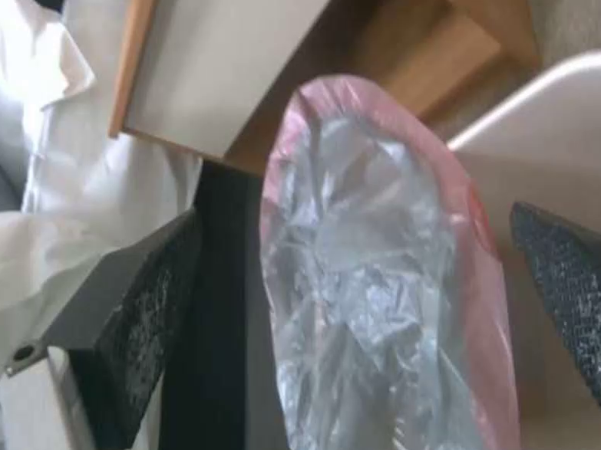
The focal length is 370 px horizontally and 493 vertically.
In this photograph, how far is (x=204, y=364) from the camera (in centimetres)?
63.4

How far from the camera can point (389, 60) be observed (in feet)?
2.006

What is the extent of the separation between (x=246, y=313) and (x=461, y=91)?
45.6 centimetres

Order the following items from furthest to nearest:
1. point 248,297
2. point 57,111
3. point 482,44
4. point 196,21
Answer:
point 248,297
point 57,111
point 482,44
point 196,21

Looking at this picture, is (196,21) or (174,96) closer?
(196,21)

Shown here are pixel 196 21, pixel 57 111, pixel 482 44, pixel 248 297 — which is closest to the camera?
pixel 196 21

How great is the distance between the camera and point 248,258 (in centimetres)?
71.7

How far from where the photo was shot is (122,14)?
0.678 m

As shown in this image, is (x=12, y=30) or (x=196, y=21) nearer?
(x=196, y=21)

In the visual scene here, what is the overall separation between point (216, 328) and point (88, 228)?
0.235 m

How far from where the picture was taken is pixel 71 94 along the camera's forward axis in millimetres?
585

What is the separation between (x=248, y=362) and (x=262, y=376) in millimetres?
41

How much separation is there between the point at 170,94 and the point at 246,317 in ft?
1.086

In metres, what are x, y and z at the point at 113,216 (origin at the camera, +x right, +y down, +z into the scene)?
(-0.282, -0.010, 0.579)

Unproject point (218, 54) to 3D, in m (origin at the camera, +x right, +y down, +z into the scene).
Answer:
(-0.095, -0.150, 0.435)

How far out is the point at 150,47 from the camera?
1.381 feet

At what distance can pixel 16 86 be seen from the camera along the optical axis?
623mm

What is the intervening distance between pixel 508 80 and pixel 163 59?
439 millimetres

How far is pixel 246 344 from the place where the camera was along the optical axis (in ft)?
2.208

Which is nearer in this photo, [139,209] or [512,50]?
[512,50]

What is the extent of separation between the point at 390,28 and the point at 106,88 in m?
0.473

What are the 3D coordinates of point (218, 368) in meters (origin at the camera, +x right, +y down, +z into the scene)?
(-0.137, 0.181, 0.641)

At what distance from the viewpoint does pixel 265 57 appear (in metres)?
0.443
